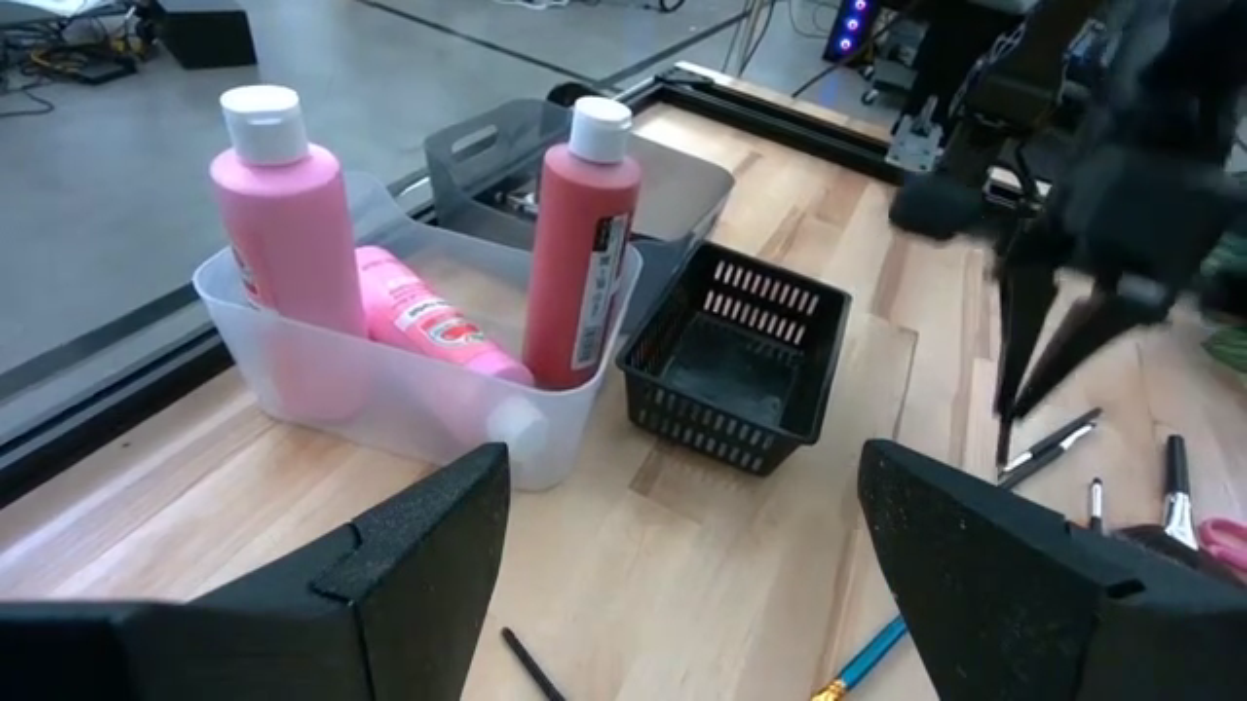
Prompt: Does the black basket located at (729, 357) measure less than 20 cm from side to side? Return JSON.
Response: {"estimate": true}

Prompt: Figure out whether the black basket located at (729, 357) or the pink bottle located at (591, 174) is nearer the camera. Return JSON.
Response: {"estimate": "pink bottle"}

